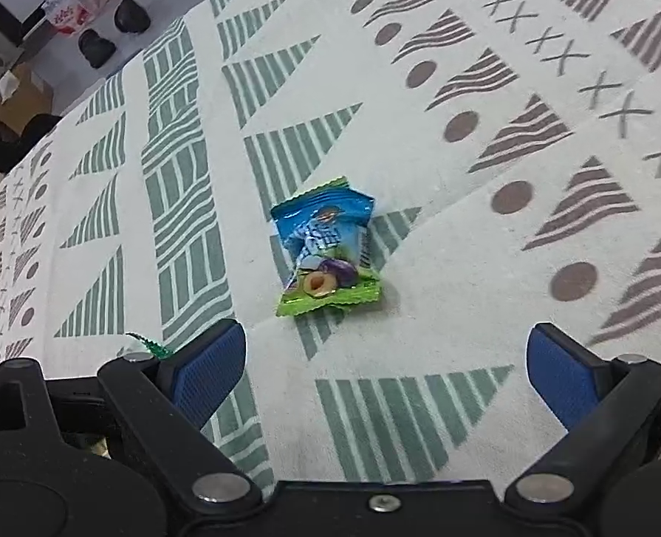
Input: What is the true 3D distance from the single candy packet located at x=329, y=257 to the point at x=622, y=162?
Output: about 124 mm
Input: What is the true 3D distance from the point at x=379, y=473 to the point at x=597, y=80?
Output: about 186 mm
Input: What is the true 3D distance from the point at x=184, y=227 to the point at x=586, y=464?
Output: about 292 mm
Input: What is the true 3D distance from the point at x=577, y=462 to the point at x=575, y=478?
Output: about 3 mm
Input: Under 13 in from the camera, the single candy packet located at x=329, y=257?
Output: yes
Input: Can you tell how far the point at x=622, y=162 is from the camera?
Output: about 191 mm
